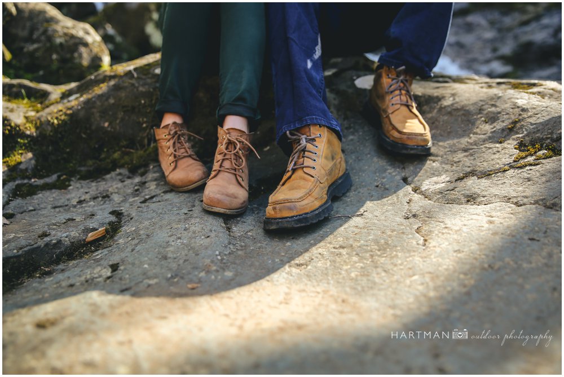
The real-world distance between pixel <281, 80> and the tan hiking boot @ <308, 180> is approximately 237 mm.
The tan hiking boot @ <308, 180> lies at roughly 812 mm from the camera.
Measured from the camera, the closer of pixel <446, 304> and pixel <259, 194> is pixel <446, 304>.
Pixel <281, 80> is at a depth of 901 mm.
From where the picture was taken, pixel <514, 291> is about 551 mm away.
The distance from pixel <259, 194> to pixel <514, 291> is 536 mm.
